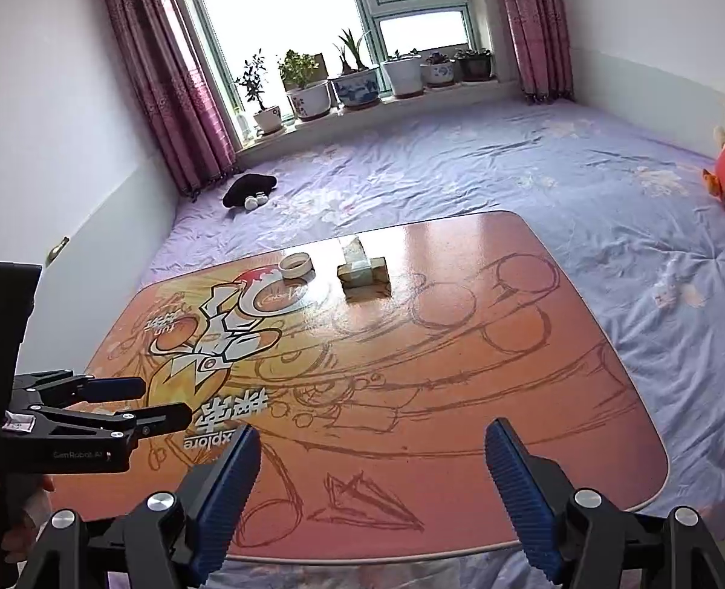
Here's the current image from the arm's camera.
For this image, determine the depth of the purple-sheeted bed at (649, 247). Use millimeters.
673 millimeters
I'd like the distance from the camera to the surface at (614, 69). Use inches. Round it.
47 inches
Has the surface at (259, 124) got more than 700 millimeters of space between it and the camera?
yes
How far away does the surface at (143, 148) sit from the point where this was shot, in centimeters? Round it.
133 centimeters
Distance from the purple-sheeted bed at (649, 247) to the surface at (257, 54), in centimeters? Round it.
179 centimeters
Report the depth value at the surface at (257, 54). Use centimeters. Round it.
150 centimeters
